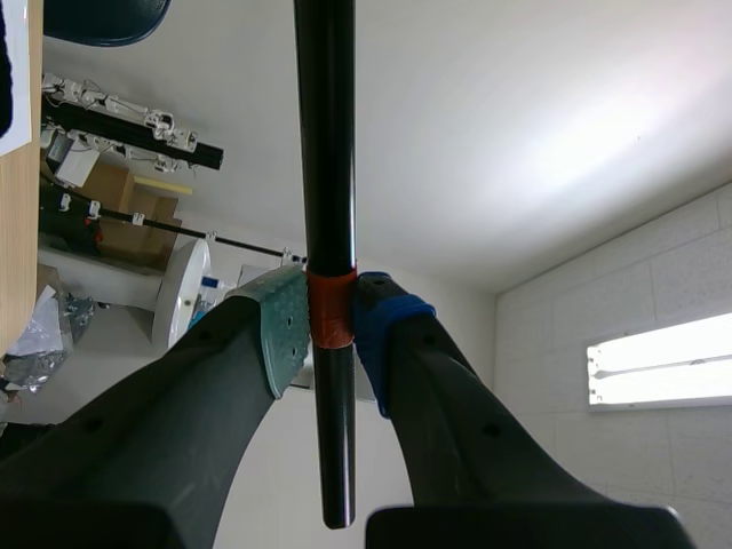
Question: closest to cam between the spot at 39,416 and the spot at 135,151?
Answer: Between the spot at 39,416 and the spot at 135,151, the one that comes first in depth is the spot at 135,151.

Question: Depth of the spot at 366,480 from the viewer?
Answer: The estimated depth of the spot at 366,480 from the camera is 2.67 meters.

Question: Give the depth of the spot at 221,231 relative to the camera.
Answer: Looking through the camera, the spot at 221,231 is about 2.64 meters away.

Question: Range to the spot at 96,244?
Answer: From the viewpoint of this photo, the spot at 96,244 is 2.18 meters away.

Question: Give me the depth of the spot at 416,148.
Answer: The scene depth at the spot at 416,148 is 1.78 meters.

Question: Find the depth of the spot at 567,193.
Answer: The depth of the spot at 567,193 is 1.91 meters.

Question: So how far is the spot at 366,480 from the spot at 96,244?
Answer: The actual distance between the spot at 366,480 and the spot at 96,244 is close to 1.98 meters.

